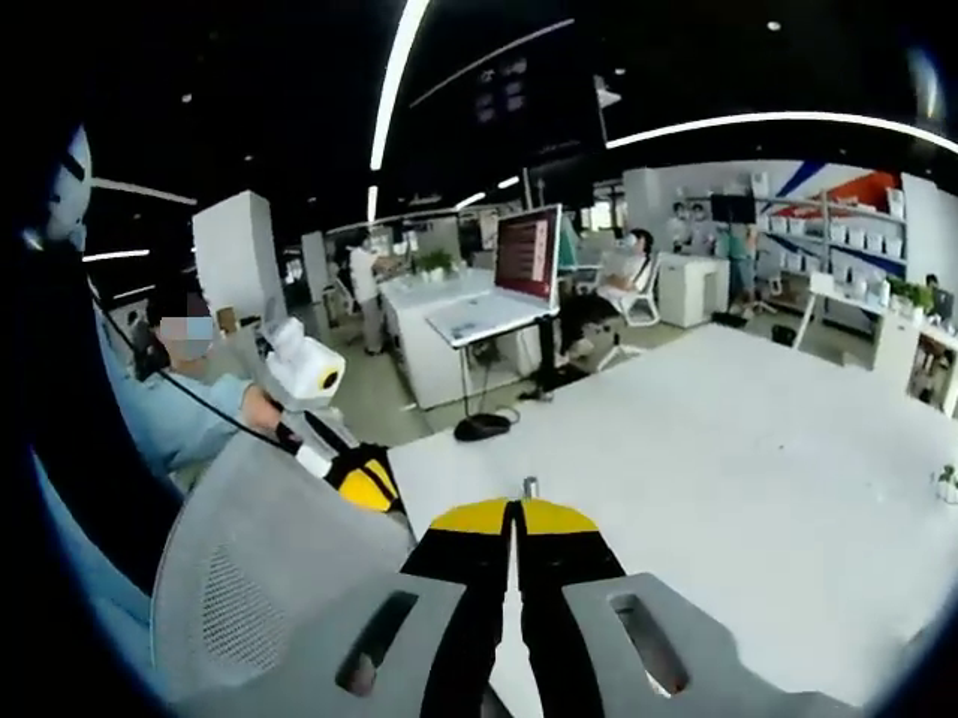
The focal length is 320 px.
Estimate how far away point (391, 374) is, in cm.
304.7
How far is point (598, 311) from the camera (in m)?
2.319
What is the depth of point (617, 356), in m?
2.584
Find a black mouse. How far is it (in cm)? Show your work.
Pixel: (476, 427)
Edge pixels: (455, 427), (509, 427)
Span in pixels = 509 - 455 = 54 px
Physical span ≈ 10.4 cm
Depth = focal length · physical span / span in pixels = 320 · 10.4 / 54 = 61.6 cm
